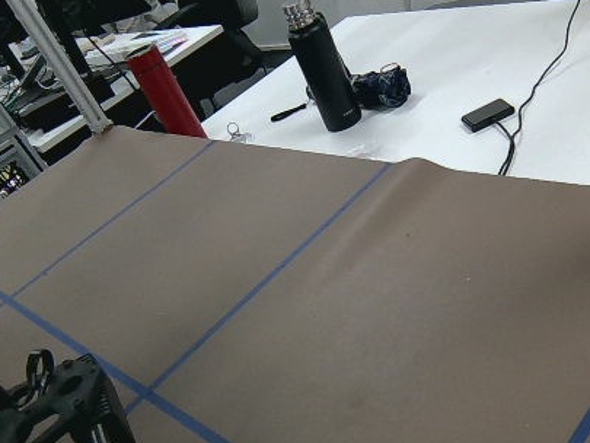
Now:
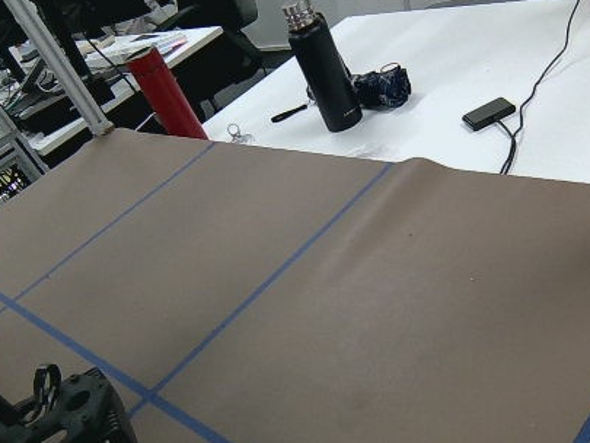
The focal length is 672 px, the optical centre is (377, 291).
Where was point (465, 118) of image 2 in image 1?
[464, 119]
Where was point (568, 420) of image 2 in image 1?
[563, 420]
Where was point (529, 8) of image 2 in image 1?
[529, 9]
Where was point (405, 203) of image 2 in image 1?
[403, 203]
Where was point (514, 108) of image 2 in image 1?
[513, 110]
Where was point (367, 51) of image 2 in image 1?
[367, 51]
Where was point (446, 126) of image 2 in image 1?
[445, 126]
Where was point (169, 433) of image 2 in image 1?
[165, 430]
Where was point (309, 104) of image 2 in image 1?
[308, 103]
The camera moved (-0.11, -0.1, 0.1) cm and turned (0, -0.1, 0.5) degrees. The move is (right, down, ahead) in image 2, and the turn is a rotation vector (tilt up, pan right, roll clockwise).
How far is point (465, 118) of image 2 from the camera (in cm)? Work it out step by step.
Match in image 1: (464, 119)
Lens distortion: small
Corrected for the turn = (464, 119) rotated by (0, 0.1, -0.5) degrees = (464, 118)
Parallax in x = 464 - 465 = -1 px, too small to triangulate
Depth by eye ~ 106.4 cm
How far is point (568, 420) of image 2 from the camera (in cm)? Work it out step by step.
Match in image 1: (563, 420)
Lens distortion: small
Corrected for the turn = (563, 420) rotated by (0, 0.1, -0.5) degrees = (565, 418)
Parallax in x = 565 - 568 = -3 px, too small to triangulate
Depth by eye ~ 46.9 cm
